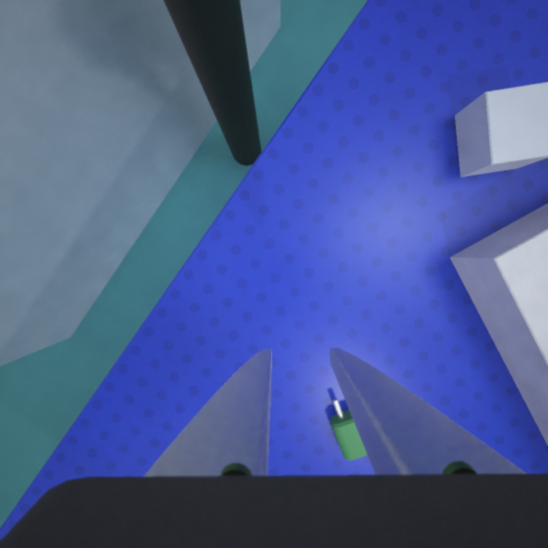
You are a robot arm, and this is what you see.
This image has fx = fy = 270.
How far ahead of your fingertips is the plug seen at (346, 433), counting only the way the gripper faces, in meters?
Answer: Close to 0.07 meters.
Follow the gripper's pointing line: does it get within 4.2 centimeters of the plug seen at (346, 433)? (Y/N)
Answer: N
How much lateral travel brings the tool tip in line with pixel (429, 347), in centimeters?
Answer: About 11 centimeters to the right.
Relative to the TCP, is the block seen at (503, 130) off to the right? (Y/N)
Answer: Y
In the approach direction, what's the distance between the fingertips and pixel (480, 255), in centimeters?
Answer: 6 centimeters from the fingertips.
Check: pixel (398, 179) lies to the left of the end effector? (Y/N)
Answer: N
